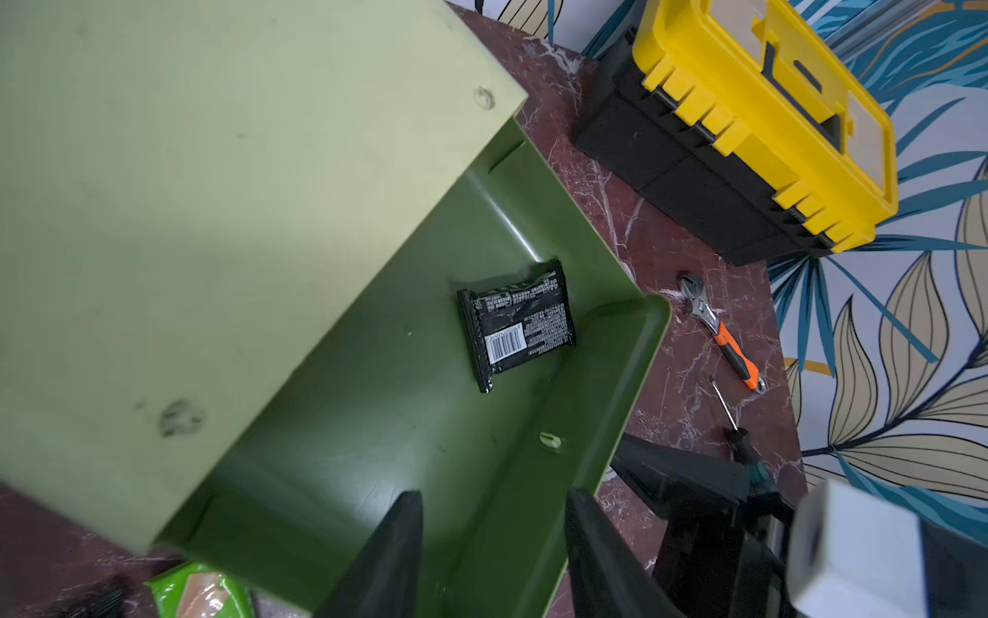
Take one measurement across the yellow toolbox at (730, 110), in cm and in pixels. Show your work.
Actual span: about 34.1 cm
Edge pixels: (629, 33), (877, 223)
Span in pixels = sqrt((877 - 629)^2 + (223 - 33)^2) = 312 px
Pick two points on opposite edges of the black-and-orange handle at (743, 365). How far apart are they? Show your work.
Actual span: about 9.5 cm
Edge pixels: (718, 332), (757, 384)
Span in pixels = sqrt((757 - 718)^2 + (384 - 332)^2) = 65 px
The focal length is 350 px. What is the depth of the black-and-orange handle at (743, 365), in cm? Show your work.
Depth = focal length * actual span / span in pixels = 350 * 9.5 / 65 = 51.2 cm
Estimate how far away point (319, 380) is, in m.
0.159
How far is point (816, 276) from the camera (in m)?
0.561
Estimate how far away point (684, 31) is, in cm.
30.3
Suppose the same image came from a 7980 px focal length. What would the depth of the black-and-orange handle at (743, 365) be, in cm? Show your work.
Depth = focal length * actual span / span in pixels = 7980 * 9.5 / 65 = 1166.3 cm
